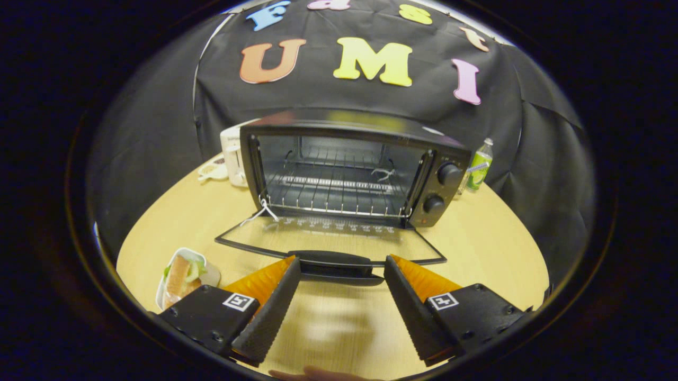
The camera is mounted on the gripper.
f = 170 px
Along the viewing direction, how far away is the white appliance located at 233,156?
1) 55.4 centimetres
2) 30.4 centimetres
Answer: 2
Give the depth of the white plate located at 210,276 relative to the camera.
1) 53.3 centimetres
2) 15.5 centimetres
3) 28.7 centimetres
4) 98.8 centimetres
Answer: 2
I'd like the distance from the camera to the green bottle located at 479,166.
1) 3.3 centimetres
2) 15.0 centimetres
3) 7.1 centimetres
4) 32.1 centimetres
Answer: 4
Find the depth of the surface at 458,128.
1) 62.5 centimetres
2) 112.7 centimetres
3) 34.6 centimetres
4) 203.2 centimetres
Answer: 1
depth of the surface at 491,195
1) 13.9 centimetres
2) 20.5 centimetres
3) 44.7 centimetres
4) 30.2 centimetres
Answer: 3
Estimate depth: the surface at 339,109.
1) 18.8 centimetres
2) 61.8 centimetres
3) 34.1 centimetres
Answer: 2
